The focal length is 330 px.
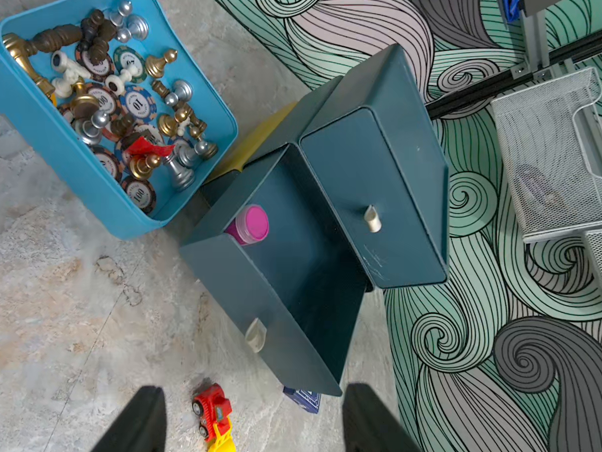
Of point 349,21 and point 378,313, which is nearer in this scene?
point 349,21

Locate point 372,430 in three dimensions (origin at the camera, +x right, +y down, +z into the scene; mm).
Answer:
(15, 42, 79)

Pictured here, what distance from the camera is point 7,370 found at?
21.6 cm

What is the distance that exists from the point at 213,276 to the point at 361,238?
16.0 centimetres

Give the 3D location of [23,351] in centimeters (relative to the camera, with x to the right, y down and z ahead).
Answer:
(-20.8, 8.8, 22.6)

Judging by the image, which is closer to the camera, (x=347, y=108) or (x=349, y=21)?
(x=347, y=108)

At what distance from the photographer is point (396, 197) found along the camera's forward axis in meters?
0.318

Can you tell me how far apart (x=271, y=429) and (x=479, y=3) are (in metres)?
0.739

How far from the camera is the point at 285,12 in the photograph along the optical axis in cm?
59.3

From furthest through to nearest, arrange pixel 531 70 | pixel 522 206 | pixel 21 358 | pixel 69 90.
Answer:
pixel 531 70
pixel 522 206
pixel 69 90
pixel 21 358

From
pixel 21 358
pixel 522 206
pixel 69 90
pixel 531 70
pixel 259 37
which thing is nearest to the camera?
pixel 21 358

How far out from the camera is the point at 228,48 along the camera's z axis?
0.511m

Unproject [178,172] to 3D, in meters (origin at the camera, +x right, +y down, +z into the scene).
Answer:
(-0.137, -0.055, 0.351)

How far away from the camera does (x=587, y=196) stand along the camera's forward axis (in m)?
0.648

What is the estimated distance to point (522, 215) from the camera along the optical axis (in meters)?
0.683

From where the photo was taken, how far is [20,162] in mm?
244

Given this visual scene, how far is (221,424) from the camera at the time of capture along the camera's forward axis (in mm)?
334

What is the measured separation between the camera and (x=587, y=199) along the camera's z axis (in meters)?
0.647

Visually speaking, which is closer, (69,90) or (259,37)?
(69,90)

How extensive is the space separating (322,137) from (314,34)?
1.431 feet

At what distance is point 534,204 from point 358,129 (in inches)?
21.14

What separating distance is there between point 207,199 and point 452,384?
0.658 meters

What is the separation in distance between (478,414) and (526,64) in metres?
0.682
